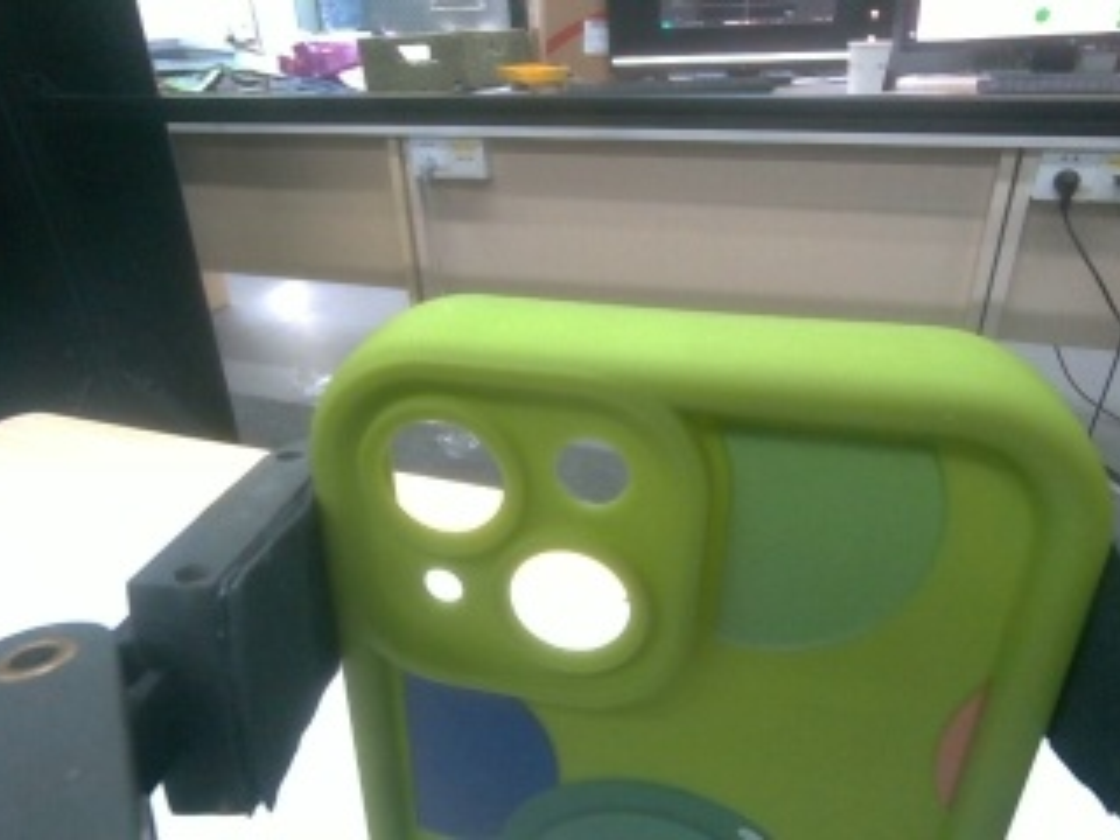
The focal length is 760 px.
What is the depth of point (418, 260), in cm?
171.6
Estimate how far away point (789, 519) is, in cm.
7.4
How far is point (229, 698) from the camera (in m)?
0.068
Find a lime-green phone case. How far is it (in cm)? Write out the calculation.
Position in the image: (722, 638)
Endpoints: (330, 568), (1097, 568)
Apparent size = 1097 - 330 = 767 px
Actual size ~ 7.8 cm
Distance = focal length * actual size / apparent size = 760 * 7.8 / 767 = 7.7 cm
